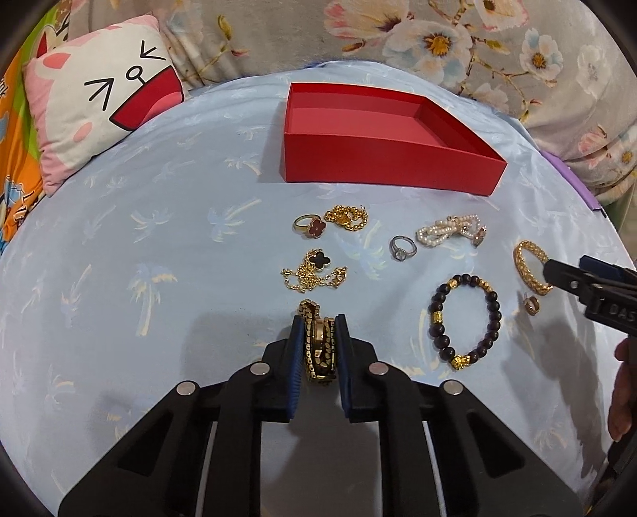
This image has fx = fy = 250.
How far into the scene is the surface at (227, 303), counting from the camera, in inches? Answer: 5.4 inches.
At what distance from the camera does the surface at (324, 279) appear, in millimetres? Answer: 152 millimetres.
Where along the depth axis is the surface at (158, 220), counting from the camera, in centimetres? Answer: 17.8 centimetres.
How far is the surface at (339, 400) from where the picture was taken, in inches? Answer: 4.2 inches.
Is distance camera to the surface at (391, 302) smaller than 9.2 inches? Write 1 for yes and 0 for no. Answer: 1
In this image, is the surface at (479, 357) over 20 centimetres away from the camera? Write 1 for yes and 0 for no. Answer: 0
